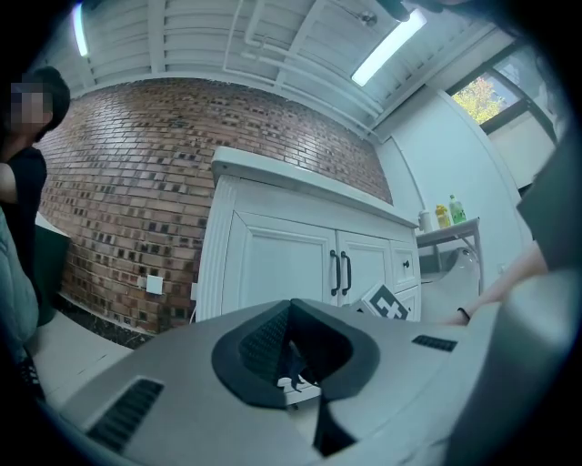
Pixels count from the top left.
Find which of the spot at <220, 215> and the spot at <382, 126> lies farther from the camera. The spot at <382, 126>
Relative to the camera, is the spot at <250, 117> farther off than the spot at <348, 190>? Write 1 for yes and 0 for no. 1
distance from camera to the spot at <273, 150>? No need to be exact. 1.04 meters
Depth of the spot at <235, 145> from the viewer? No need to be exact. 0.92 meters
Say the depth of the spot at <177, 268>. No need to be exact. 0.60 meters
what's the real distance the spot at <235, 145> to the spot at <177, 268>
No need to be exact. 0.93 meters
